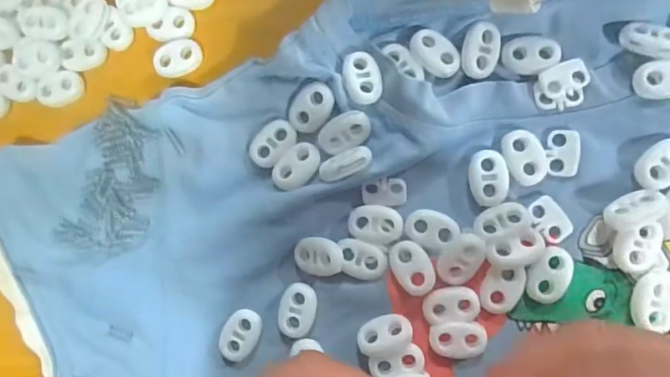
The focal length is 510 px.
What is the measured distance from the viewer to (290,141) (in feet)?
0.70

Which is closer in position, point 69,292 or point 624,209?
point 624,209

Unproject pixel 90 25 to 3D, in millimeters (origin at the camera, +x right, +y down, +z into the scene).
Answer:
(-108, -72, 224)

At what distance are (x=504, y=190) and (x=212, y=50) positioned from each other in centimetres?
14.0

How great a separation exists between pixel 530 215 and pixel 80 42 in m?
0.21

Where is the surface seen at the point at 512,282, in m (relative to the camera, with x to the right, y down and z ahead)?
(0.070, 0.037, 0.199)

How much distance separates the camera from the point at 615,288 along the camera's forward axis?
0.20m

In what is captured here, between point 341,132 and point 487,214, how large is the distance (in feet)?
0.22

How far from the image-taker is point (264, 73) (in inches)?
8.35

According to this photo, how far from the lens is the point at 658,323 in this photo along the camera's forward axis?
186 mm

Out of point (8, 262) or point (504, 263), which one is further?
point (8, 262)

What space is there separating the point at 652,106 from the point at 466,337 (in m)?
0.12

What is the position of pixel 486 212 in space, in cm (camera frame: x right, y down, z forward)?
(6.0, 0.9, 20.0)

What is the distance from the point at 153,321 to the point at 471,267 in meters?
0.14

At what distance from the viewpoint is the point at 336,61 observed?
0.21 m

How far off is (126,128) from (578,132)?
191mm

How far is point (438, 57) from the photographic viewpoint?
204mm

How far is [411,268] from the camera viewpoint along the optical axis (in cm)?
20.0

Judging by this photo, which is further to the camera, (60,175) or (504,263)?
(60,175)

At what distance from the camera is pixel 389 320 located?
20.3cm

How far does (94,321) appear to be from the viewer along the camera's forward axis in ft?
0.73
